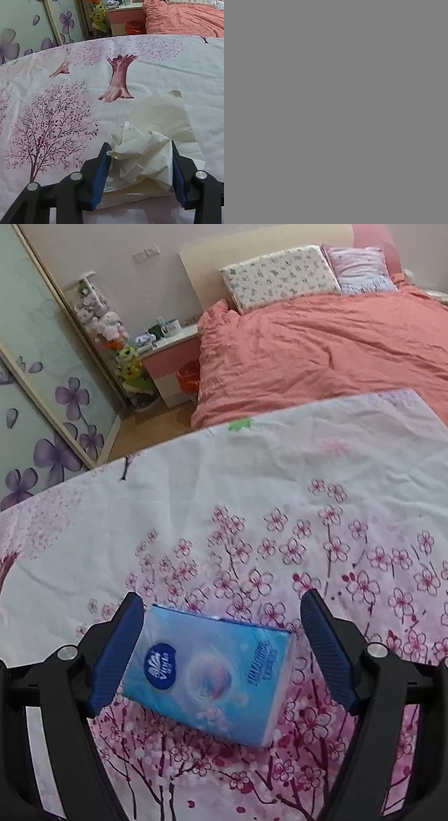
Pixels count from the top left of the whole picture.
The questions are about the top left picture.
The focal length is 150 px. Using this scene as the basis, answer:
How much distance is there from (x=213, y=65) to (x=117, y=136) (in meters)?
0.178

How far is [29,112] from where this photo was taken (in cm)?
18.6

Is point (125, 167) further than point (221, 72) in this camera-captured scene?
No

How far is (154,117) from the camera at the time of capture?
114mm

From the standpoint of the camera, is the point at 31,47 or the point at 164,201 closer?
the point at 164,201

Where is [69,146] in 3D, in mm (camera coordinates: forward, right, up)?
(142, -41, -33)

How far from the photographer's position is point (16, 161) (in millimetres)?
143

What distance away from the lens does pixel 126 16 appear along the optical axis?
4.875 ft

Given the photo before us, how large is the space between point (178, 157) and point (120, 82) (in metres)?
0.126

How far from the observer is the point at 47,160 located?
0.137 m

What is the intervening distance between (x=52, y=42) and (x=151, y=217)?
1.508m

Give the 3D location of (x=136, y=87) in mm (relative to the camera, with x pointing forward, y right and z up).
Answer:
(174, 28, 28)

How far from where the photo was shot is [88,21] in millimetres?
1851

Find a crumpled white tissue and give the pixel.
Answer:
(140, 163)

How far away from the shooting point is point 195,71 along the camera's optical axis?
175 mm

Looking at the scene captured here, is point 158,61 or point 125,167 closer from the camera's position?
point 125,167

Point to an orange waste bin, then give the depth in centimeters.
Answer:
[133,27], 145.4 centimeters

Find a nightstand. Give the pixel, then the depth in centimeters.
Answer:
[125,11], 145.0 centimeters

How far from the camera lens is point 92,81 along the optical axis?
198 mm

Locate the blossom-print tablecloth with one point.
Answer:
(40,111)

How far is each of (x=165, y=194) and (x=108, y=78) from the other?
5.92 inches

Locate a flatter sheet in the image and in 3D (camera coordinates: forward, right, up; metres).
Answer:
[162,113], at (0.113, 0.039, -0.001)
